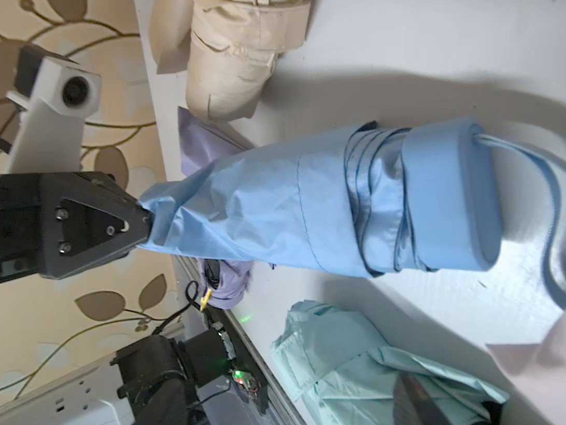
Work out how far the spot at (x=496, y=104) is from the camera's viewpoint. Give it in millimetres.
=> 120 mm
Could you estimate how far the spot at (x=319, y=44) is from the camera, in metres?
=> 0.184 m
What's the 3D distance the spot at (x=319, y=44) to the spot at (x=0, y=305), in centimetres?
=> 73.4 cm
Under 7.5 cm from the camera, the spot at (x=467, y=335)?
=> no
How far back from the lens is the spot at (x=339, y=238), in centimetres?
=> 16.0 cm
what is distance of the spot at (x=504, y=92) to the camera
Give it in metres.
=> 0.117 m
